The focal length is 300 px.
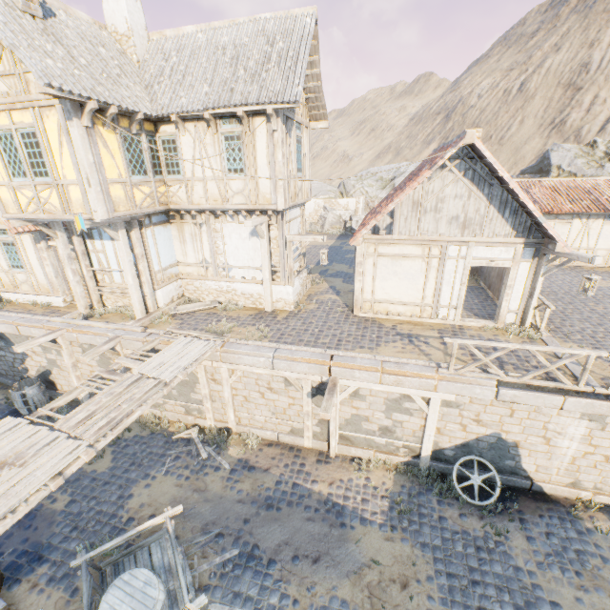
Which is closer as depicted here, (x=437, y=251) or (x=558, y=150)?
(x=437, y=251)

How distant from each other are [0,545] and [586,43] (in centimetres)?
7982

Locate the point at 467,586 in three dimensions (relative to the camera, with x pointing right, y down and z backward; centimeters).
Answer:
(356, 616, -668)

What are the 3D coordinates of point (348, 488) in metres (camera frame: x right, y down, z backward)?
(1.25, 5.31, -8.82)

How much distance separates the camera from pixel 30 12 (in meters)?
7.90

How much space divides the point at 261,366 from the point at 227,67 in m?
9.75

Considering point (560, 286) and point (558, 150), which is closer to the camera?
point (560, 286)

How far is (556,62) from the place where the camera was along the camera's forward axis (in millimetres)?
49219

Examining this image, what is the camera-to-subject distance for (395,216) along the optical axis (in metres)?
10.0

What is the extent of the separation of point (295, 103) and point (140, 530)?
36.7ft

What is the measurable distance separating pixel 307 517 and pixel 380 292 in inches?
292

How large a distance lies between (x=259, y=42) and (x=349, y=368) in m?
10.8

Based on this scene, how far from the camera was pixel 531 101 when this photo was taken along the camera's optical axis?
158ft

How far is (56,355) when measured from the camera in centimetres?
1190

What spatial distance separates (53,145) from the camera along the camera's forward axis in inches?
330

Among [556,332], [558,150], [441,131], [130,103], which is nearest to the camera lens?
[130,103]

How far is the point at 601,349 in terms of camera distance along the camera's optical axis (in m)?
9.29

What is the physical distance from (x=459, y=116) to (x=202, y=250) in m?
67.9

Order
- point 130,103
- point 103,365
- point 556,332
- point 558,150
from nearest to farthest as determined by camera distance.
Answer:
point 130,103 < point 556,332 < point 103,365 < point 558,150

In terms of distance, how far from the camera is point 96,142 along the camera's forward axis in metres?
8.55

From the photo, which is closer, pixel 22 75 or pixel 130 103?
pixel 22 75

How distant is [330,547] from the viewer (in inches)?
293

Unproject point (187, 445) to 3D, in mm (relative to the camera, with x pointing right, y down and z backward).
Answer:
(-3998, 4775, -10359)
